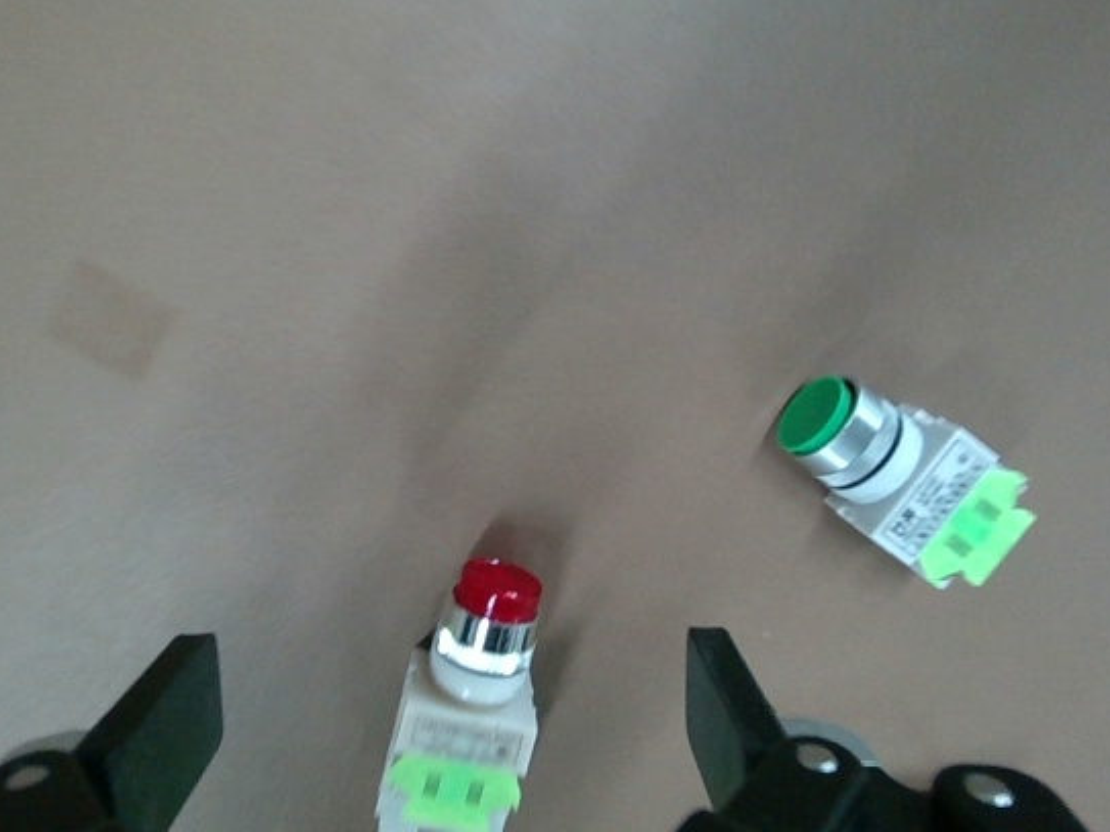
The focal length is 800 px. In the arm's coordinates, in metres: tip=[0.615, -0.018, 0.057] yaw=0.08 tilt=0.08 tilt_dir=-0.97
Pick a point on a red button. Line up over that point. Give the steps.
Red button: pixel (491, 659)
Spot straight below the gripper: (462, 530)
Gap right in the image ≈ 0.007 m
Gap up in the image ≈ -0.026 m
Image right, in the arm's axes = (cos(yaw), sin(yaw)) = (cos(0.08), sin(0.08)) = (0.997, 0.080)
Image up, in the arm's axes = (-sin(yaw), cos(yaw)) = (-0.080, 0.997)
Move = gap right × image right + gap up × image up = 0.007 × (0.997, 0.080) + (-0.026) × (-0.080, 0.997) = (0.009, -0.025) m
Target = tip + move = (0.615, -0.018) + (0.009, -0.025) = (0.624, -0.043) m
Distance to move = √(0.009² + (-0.025)²) = 0.027 m
Lined up before moving (within 0.02 m)? 0.027 ≥ 0.02, so no
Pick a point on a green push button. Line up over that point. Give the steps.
Green push button: pixel (892, 475)
Spot straight below the gripper: (462, 530)
Gap right in the image ≈ 0.113 m
Gap up in the image ≈ 0.020 m
Image right, in the arm's axes = (cos(yaw), sin(yaw)) = (cos(0.08), sin(0.08)) = (0.997, 0.080)
Image up, in the arm's axes = (-sin(yaw), cos(yaw)) = (-0.080, 0.997)
Move = gap right × image right + gap up × image up = 0.113 × (0.997, 0.080) + 0.020 × (-0.080, 0.997) = (0.111, 0.029) m
Target = tip + move = (0.615, -0.018) + (0.111, 0.029) = (0.726, 0.011) m
Distance to move = √(0.111² + 0.029²) = 0.115 m
Lined up before moving (within 0.02 m)? 0.115 ≥ 0.02, so no
